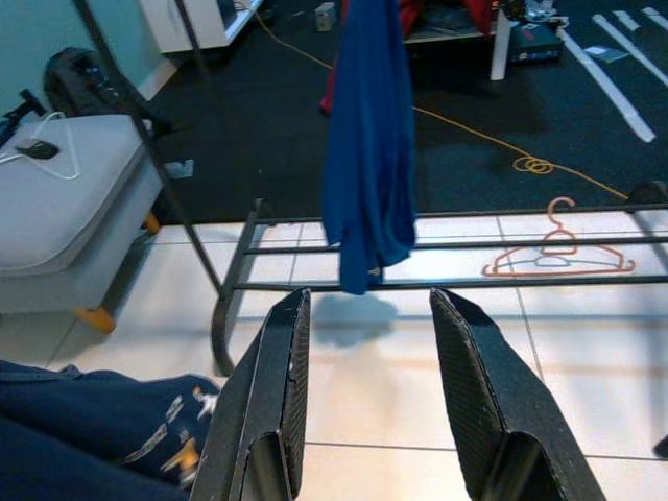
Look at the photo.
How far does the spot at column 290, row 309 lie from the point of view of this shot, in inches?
3.8
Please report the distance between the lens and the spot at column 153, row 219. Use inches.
50.2
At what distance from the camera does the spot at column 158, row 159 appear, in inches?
26.6
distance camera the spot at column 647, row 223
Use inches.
42.3
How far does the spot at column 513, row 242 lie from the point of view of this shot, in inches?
35.8
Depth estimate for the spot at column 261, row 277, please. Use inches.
43.6
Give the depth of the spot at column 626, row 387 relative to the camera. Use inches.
31.6
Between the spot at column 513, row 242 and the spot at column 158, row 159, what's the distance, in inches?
28.2
